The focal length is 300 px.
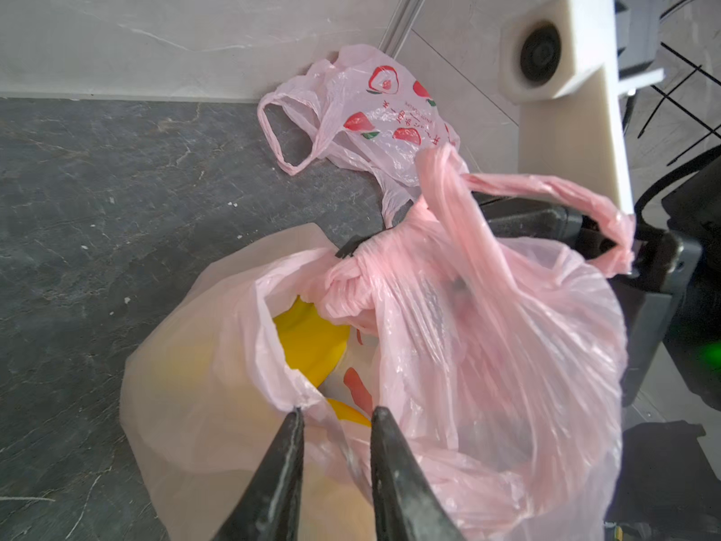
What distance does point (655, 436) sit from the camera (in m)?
0.352

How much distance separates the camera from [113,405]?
23.1 centimetres

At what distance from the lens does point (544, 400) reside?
0.091m

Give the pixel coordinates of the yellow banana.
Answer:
(308, 337)

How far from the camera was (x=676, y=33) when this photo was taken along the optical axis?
0.458 m

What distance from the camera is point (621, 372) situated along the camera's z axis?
3.39 inches

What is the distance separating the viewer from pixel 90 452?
0.694 ft

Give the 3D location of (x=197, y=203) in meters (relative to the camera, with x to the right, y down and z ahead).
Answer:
(-0.209, -0.081, 0.367)

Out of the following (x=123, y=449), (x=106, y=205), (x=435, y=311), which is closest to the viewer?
(x=435, y=311)

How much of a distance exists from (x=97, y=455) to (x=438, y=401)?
10.20 inches

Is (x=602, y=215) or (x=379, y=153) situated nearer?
(x=602, y=215)

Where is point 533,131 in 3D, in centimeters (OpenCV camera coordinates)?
(7.9, -6.0, 14.4)

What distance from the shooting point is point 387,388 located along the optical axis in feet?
0.340

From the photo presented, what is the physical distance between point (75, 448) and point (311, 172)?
0.430m

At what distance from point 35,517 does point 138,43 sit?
1.654 ft

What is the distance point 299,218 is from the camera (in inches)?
17.30

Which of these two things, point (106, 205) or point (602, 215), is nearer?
point (602, 215)

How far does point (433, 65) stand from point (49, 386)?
801 mm
